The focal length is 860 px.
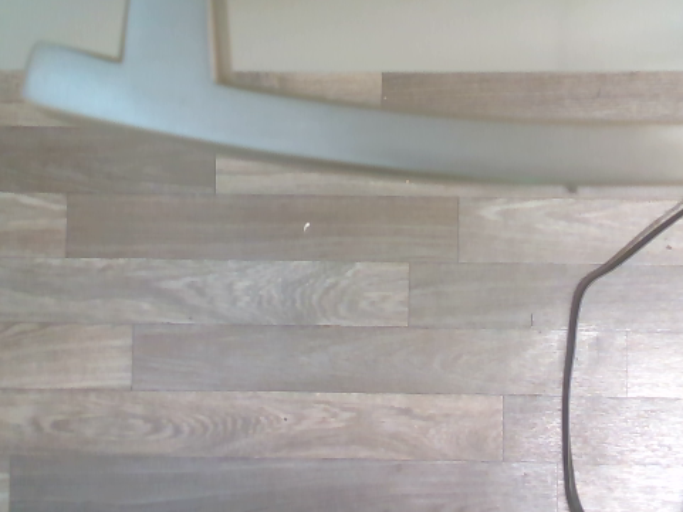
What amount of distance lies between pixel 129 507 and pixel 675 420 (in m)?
0.549

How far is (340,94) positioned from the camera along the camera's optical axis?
87.8 centimetres

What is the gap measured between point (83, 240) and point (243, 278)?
0.166 meters

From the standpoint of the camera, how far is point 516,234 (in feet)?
2.838

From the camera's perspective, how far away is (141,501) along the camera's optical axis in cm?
88.1

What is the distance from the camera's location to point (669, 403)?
33.85 inches

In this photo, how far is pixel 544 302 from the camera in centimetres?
86.4

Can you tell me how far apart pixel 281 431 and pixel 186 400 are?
101 millimetres

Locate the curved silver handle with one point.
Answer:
[378,138]

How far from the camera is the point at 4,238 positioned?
0.883 meters

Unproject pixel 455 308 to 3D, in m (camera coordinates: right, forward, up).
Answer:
(0.115, 0.868, -0.053)

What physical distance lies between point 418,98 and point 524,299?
0.232 m

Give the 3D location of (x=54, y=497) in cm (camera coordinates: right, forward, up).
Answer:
(-28.6, 88.5, -24.0)

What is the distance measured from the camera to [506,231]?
2.840 feet

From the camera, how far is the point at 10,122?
2.895 feet
